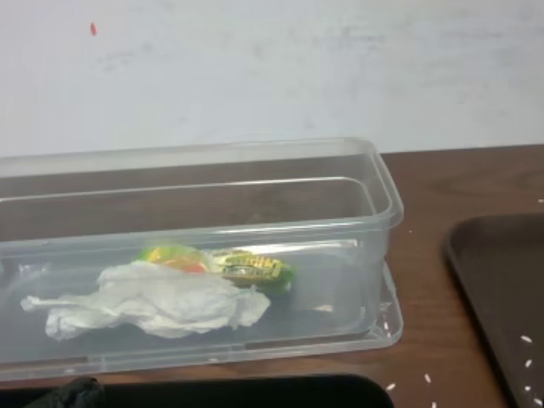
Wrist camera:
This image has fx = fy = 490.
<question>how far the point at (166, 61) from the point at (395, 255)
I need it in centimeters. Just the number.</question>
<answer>33.2</answer>
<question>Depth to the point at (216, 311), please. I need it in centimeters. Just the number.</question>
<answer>32.4</answer>
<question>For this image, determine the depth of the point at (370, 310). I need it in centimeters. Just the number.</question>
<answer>33.1</answer>
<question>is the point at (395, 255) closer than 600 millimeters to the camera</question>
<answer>yes</answer>
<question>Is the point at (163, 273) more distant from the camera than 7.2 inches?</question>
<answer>yes</answer>
